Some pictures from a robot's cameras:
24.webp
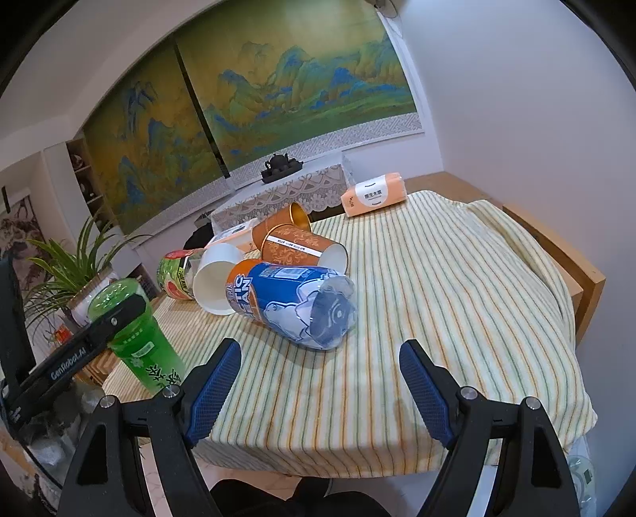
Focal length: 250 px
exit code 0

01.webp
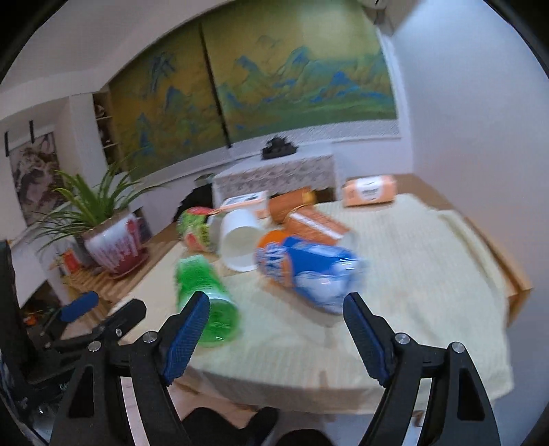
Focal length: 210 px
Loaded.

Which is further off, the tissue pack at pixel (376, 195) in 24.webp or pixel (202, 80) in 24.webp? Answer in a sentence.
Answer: Looking at the tissue pack at pixel (376, 195) in 24.webp and pixel (202, 80) in 24.webp, the one further back is pixel (202, 80) in 24.webp.
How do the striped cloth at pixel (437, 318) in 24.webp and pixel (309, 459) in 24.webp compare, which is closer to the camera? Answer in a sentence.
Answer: In the depth comparison of the striped cloth at pixel (437, 318) in 24.webp and pixel (309, 459) in 24.webp, the closer one is pixel (309, 459) in 24.webp.
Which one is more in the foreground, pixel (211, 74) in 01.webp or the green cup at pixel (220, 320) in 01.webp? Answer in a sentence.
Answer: Out of pixel (211, 74) in 01.webp and the green cup at pixel (220, 320) in 01.webp, closest to the camera is the green cup at pixel (220, 320) in 01.webp.
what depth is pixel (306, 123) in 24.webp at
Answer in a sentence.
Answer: The camera's distance to pixel (306, 123) in 24.webp comes out to 4.8 feet.
